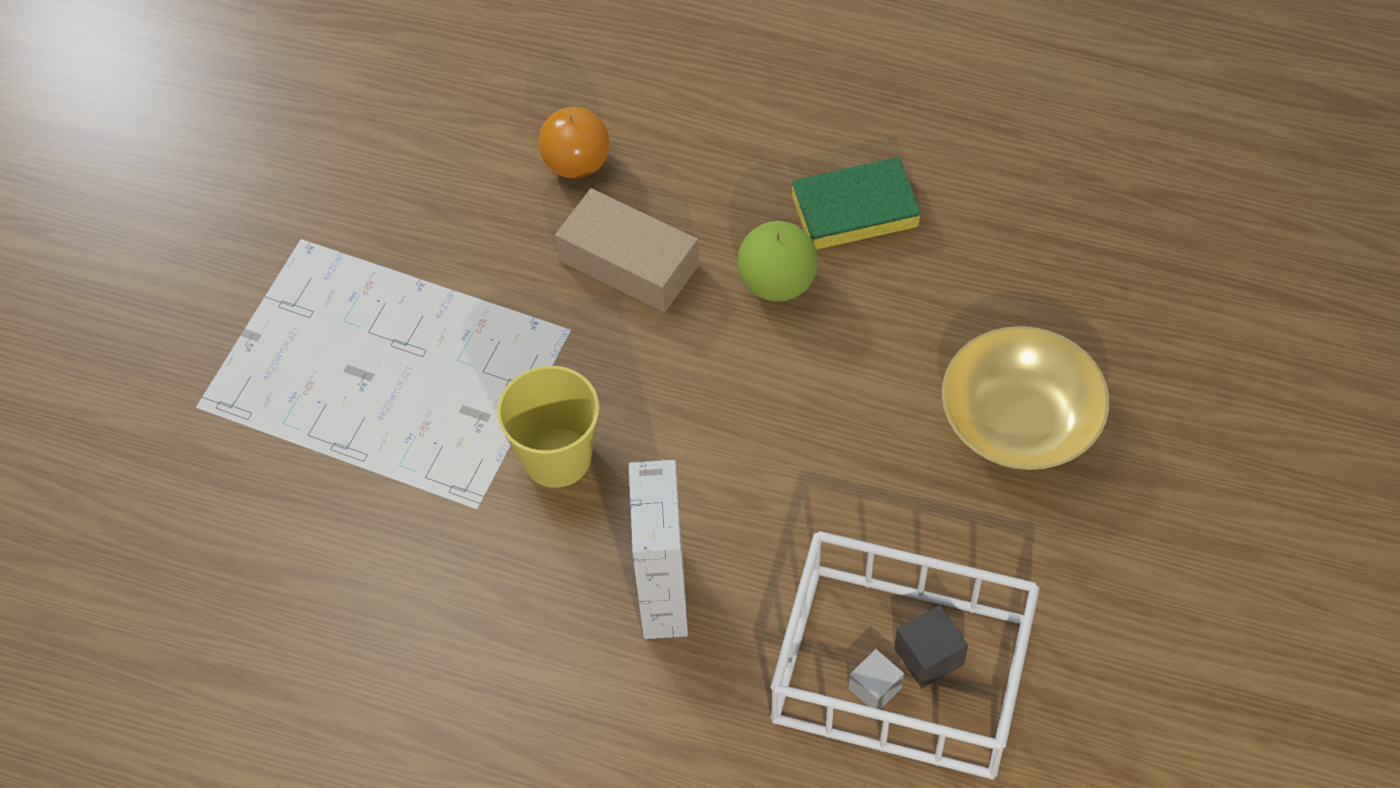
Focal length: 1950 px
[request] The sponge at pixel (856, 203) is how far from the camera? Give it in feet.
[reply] 6.3
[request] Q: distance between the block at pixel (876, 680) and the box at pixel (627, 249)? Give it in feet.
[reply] 1.6
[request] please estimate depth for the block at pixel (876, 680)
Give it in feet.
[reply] 5.4
